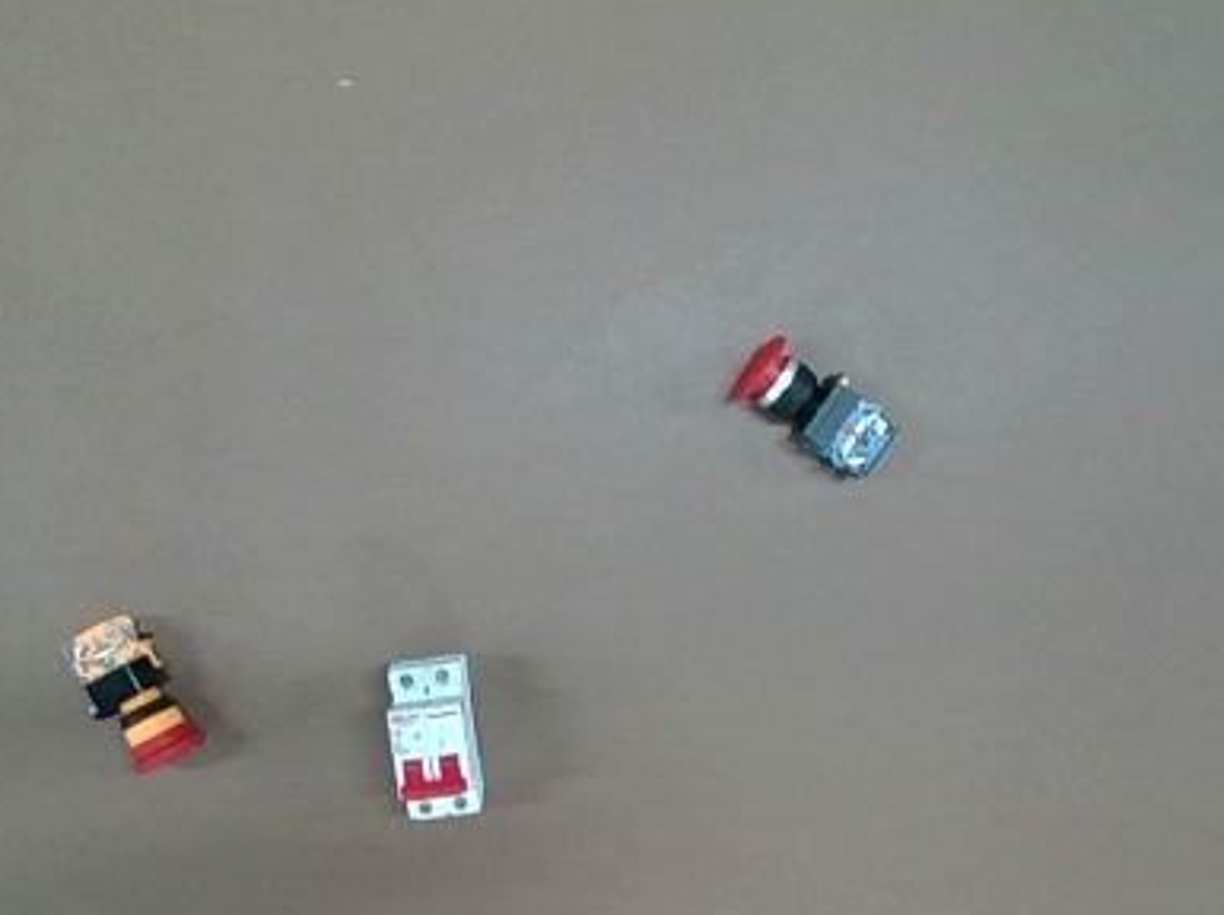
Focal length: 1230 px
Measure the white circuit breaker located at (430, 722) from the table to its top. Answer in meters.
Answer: ~0.066 meters
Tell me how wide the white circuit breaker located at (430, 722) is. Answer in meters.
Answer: ~0.039 meters
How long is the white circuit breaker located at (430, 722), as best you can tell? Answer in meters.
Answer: ~0.077 meters
